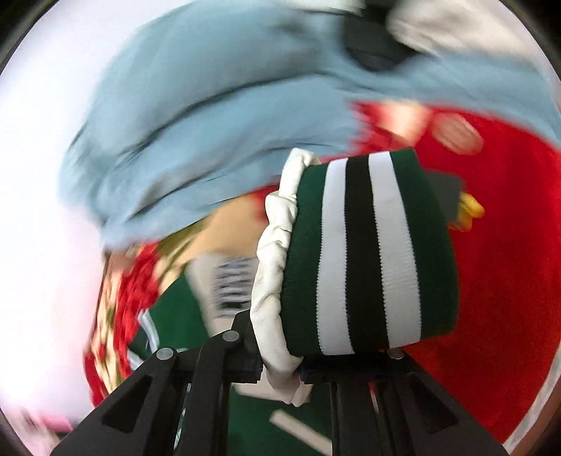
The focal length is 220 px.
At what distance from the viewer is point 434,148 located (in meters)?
0.158

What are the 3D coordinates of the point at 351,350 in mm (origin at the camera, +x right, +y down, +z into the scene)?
(24, 39, 64)

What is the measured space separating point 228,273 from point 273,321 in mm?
162

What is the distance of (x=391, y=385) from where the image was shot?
5.2 centimetres

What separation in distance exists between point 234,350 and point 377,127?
0.245 meters

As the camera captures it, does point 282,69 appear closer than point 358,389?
No

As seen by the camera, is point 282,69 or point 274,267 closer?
point 274,267

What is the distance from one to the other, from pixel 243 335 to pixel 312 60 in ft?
0.875

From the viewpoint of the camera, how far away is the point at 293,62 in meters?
0.185

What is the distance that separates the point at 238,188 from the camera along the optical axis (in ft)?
0.940

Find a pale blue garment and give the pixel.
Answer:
(210,116)

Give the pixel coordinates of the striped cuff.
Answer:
(368, 253)

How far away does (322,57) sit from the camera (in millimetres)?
184

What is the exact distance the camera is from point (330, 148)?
23.2cm

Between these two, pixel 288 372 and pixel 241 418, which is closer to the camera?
pixel 288 372

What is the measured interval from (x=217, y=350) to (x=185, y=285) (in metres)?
0.225

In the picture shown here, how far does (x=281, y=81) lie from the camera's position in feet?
0.676

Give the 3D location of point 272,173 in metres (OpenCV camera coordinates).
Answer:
(-0.010, -0.078, 0.265)

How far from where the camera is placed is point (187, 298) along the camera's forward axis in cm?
25.6
